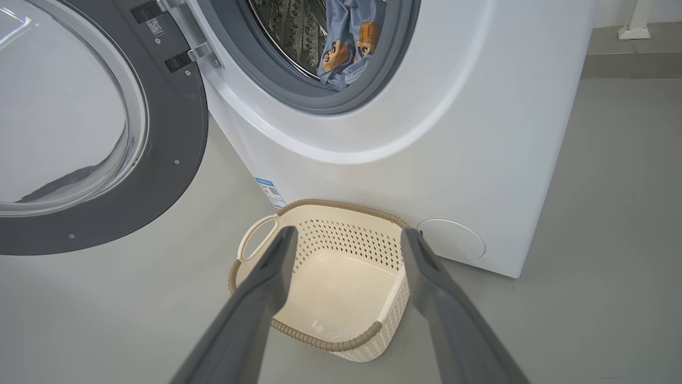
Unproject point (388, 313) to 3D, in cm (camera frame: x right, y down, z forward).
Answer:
(5.3, 14.0, 29.2)

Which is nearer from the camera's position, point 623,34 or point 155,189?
point 155,189

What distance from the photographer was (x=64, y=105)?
0.316 metres

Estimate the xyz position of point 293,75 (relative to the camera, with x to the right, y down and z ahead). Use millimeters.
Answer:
(-76, -181, 407)

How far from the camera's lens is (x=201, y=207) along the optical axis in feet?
2.621

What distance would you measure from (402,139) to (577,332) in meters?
0.323

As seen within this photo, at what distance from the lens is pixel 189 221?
2.493 feet

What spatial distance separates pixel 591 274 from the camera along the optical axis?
350mm

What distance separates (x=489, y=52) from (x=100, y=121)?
0.473 meters

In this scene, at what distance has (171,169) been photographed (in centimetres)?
43.3

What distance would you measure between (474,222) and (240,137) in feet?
1.446

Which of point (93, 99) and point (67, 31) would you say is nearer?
point (67, 31)

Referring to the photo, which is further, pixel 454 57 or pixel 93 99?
pixel 93 99

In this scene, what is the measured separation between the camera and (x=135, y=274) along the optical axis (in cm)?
64.3

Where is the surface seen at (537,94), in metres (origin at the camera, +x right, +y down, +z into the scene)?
(0.155, -0.076, 0.201)

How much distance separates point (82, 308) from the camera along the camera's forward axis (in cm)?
60.3

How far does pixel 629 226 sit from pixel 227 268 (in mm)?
738

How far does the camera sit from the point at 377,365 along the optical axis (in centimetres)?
35.6

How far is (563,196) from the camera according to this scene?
0.453 meters

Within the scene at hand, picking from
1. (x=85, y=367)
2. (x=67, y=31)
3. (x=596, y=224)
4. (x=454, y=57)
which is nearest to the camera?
(x=454, y=57)

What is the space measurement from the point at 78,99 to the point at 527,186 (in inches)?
21.51

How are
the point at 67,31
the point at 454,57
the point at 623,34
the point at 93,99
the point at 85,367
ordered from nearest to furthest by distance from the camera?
the point at 454,57
the point at 67,31
the point at 93,99
the point at 85,367
the point at 623,34

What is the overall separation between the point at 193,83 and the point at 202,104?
34 millimetres
